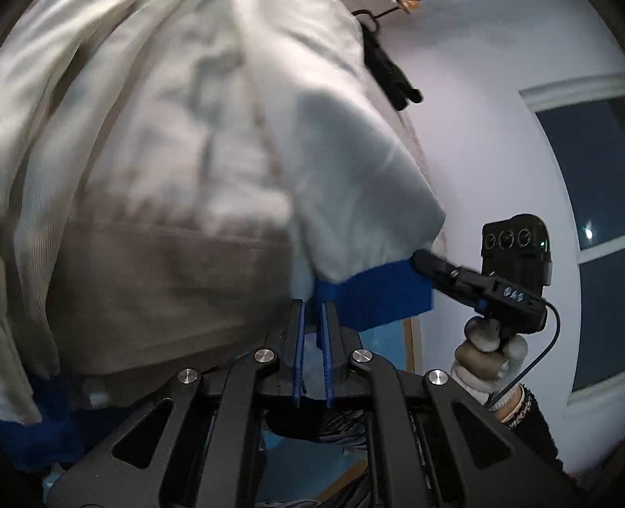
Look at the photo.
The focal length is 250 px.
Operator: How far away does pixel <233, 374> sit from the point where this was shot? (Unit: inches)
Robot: About 2.7 inches.
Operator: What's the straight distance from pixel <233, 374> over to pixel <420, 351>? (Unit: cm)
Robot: Around 128.1 centimetres.
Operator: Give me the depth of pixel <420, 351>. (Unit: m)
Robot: Roughly 1.110 metres from the viewpoint.
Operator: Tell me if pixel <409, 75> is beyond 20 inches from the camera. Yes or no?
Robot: yes
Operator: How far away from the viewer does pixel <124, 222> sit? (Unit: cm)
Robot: I'd estimate 6.8 centimetres.
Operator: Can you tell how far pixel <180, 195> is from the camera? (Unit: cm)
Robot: Looks like 8.7 centimetres.
